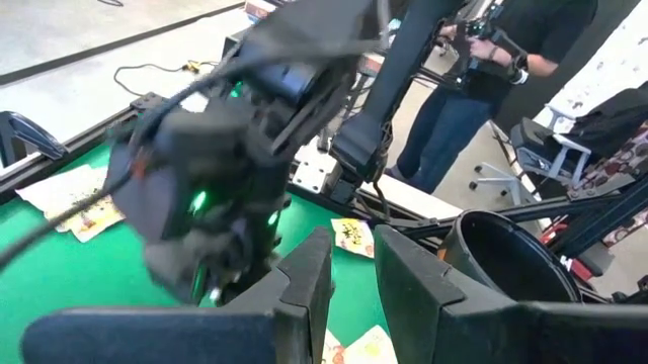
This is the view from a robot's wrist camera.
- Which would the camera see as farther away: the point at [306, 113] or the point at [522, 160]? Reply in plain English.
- I think the point at [522, 160].
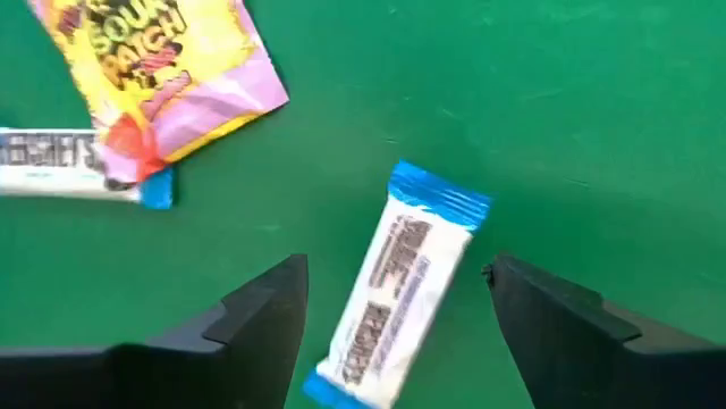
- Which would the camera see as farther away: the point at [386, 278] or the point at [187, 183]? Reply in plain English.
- I think the point at [187, 183].
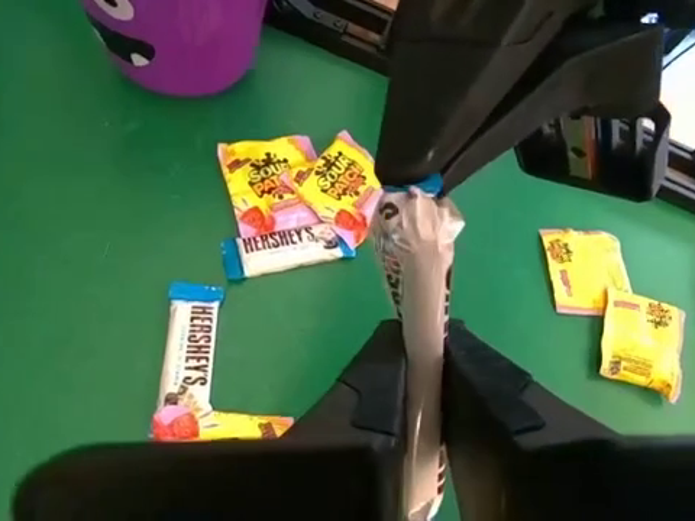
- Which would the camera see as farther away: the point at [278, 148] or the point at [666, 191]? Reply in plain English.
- I think the point at [666, 191].
